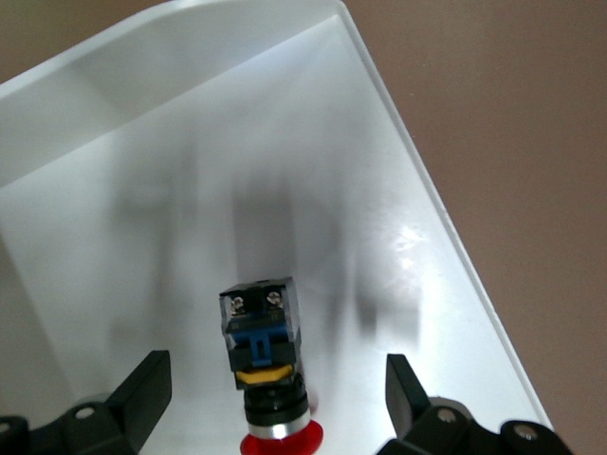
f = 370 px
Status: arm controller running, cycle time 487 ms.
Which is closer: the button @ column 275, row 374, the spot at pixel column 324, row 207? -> The button @ column 275, row 374.
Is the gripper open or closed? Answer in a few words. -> It is open.
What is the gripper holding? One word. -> Nothing
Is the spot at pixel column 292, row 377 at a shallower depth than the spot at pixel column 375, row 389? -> Yes.
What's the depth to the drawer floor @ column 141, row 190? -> 19.0 cm.
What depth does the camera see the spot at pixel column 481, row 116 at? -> 31.8 cm.
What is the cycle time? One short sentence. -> The cycle time is 487 ms.
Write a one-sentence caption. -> A push-button switch with a red cap lies in a white bin between two black gripper fingers.
